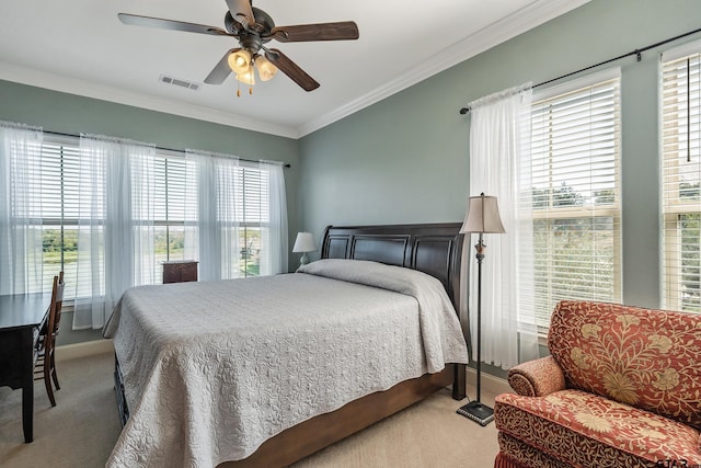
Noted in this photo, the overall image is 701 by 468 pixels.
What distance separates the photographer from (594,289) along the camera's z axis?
6.84ft

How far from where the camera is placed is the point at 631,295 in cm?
192

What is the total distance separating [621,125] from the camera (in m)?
1.96

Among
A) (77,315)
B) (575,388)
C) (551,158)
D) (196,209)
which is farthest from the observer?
(196,209)

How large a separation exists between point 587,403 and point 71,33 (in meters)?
4.37

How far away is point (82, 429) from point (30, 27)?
122 inches

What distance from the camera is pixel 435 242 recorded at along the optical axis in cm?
285

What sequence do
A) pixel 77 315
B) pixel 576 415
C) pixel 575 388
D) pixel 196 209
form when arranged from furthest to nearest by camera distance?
pixel 196 209, pixel 77 315, pixel 575 388, pixel 576 415

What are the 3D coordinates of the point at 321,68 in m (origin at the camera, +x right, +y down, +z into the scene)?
(-0.29, -1.67, 3.20)

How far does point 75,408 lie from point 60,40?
3.02 m

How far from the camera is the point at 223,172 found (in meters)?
4.42

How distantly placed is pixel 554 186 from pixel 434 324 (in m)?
1.32

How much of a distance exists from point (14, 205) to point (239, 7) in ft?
10.7

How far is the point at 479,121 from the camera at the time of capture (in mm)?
2621

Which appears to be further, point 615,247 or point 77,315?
point 77,315

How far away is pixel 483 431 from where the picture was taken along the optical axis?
2098 millimetres

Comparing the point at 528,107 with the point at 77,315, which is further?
the point at 77,315

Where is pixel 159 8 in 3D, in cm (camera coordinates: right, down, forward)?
(-139, -164, 230)

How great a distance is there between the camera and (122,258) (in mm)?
3656

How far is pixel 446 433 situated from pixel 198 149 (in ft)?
13.9

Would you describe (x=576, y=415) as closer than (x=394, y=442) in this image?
Yes

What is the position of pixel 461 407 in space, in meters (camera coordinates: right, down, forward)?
(0.83, 1.30, 2.37)

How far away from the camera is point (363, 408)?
1.96 meters
